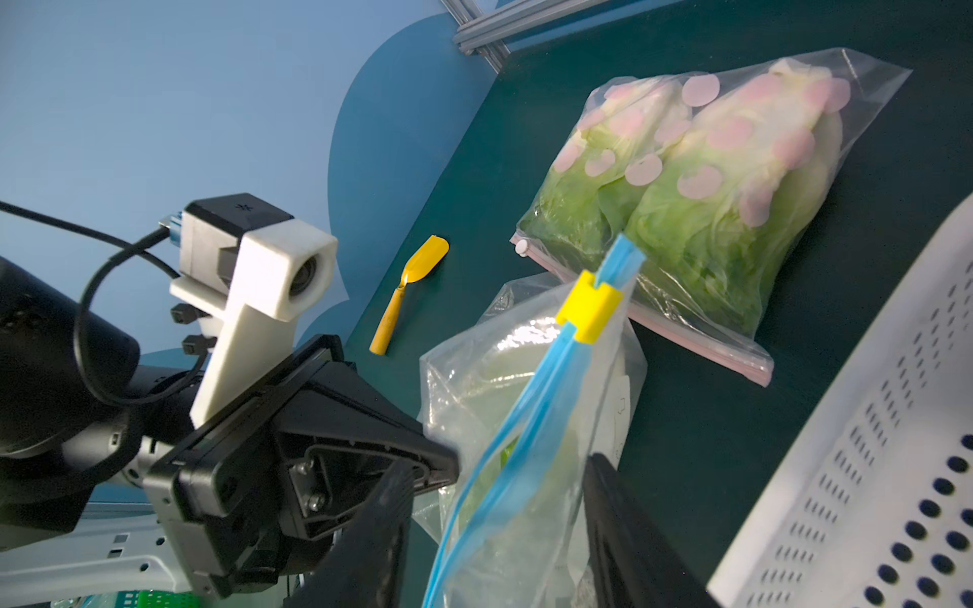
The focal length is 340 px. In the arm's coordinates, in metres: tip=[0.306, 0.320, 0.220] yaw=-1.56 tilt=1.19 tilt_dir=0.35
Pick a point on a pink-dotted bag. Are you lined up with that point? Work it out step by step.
Pink-dotted bag: at (873, 78)
Spot straight below the gripper: (688, 516)
Gap right in the picture ≈ 0.183 m
Gap up in the picture ≈ 0.207 m
Picture right, in the arm's axes = (cos(yaw), sin(yaw)) = (cos(-1.56), sin(-1.56)) = (0.011, -1.000)
Picture up, in the arm's axes = (-sin(yaw), cos(yaw)) = (1.000, 0.011)
Move = gap right × picture right + gap up × picture up = 0.183 × (0.011, -1.000) + 0.207 × (1.000, 0.011) = (0.209, -0.181) m
New position = tip + move = (0.306, 0.320) + (0.209, -0.181) = (0.515, 0.139) m
Length of the move = √(0.209² + (-0.181)²) = 0.276 m
Lined up (within 0.02 m)? 0.276 ≥ 0.02, so no
